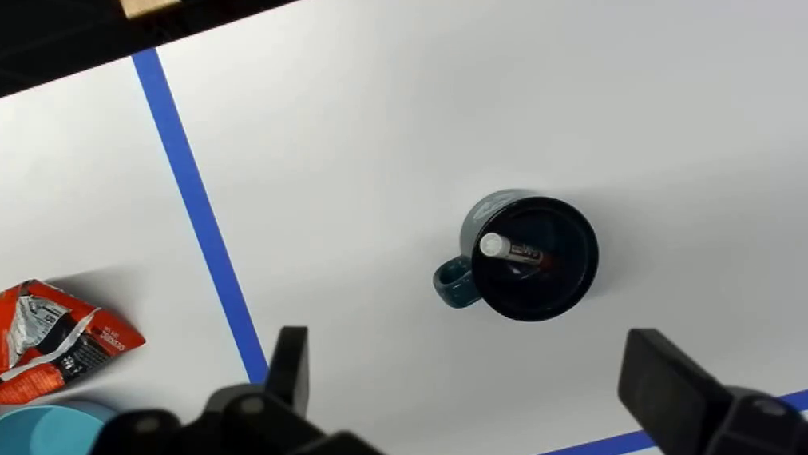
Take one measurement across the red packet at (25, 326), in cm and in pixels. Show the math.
Actual span ~ 10.5 cm
Edges: (9, 289), (55, 391)
Span in the image = sqrt((55 - 9)**2 + (391 - 289)**2) = 112 px
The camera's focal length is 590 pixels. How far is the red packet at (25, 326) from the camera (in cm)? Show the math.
Depth = focal length * actual span / span in the image = 590 * 10.5 / 112 = 55.3 cm
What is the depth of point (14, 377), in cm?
54.8
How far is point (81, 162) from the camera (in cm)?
55.2
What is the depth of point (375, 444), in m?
0.632
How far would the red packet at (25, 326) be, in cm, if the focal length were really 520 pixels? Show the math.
Depth = focal length * actual span / span in the image = 520 * 10.5 / 112 = 48.8 cm
